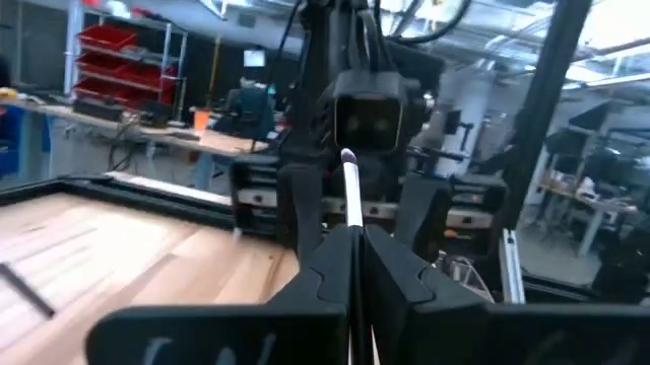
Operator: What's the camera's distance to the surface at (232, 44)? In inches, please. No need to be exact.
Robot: 163 inches
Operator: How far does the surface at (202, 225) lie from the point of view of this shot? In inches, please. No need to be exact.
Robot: 21 inches
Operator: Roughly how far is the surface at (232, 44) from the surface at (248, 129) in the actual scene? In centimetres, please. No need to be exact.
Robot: 231 centimetres
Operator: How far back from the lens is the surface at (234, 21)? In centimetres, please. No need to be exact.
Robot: 417 centimetres
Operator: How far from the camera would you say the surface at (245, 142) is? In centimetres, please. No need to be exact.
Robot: 210 centimetres
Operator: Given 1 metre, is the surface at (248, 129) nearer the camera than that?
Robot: No
